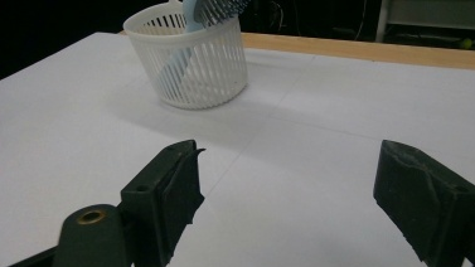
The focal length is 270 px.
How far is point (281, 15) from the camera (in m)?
1.827
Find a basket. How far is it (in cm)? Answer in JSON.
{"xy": [192, 61], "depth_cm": 28.2}
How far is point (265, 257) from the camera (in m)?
0.191
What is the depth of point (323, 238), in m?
0.196
